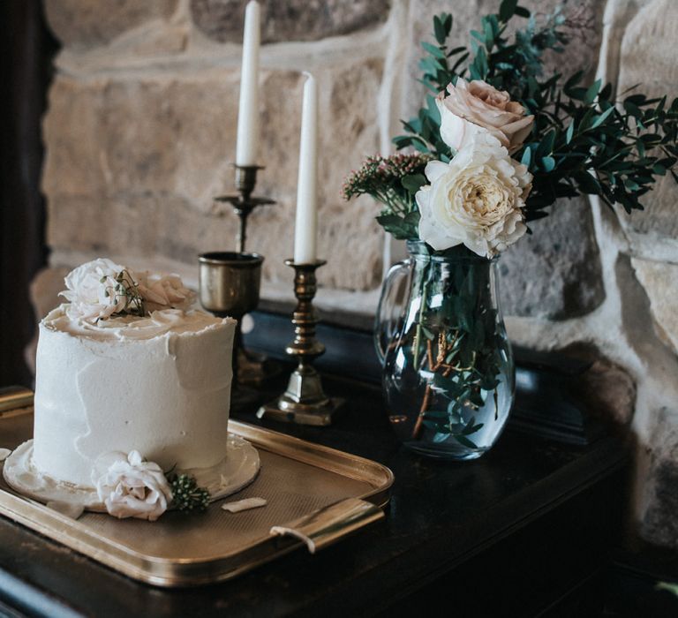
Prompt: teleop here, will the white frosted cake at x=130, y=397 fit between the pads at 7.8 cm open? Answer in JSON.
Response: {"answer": false}

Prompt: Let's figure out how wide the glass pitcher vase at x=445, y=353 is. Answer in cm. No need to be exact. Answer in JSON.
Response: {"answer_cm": 12}

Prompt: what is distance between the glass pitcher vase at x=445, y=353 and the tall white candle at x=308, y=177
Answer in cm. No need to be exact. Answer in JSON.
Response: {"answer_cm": 23}

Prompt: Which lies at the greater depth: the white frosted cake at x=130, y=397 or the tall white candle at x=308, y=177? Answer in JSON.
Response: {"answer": "tall white candle"}

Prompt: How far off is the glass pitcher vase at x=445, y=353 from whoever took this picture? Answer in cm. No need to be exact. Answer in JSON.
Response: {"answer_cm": 112}

